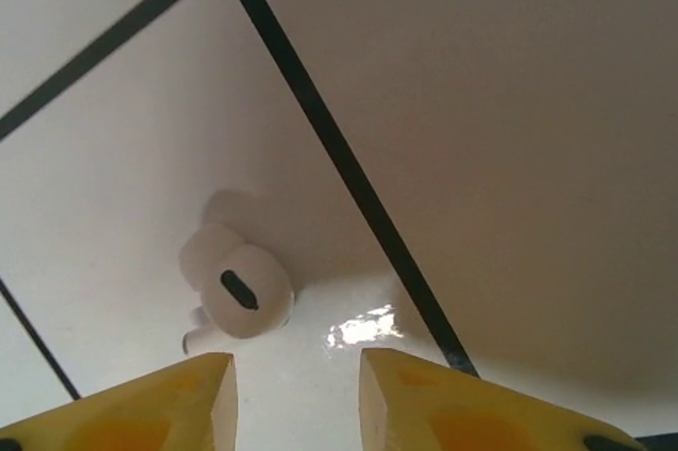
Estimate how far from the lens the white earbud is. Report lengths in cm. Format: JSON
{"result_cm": 9.9}
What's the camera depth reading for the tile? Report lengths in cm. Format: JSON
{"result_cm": 7.9}
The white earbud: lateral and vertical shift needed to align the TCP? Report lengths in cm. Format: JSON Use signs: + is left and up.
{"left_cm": 1.0, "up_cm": 1.0}
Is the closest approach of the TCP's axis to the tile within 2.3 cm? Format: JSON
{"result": false}
